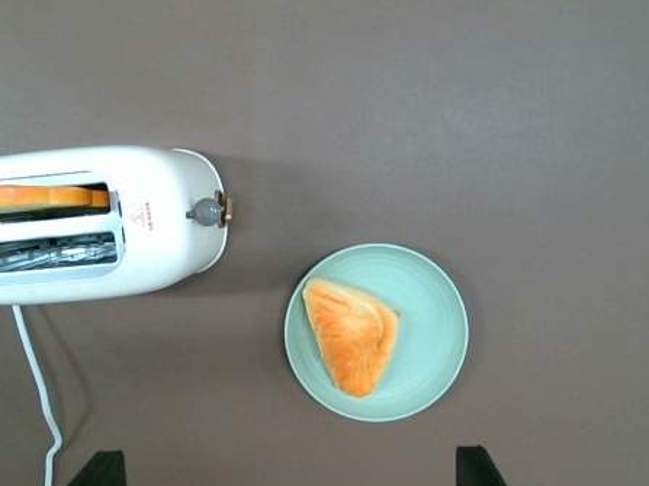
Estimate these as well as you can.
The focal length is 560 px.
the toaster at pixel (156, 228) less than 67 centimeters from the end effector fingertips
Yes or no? yes
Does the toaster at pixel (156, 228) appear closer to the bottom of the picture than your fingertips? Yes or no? no
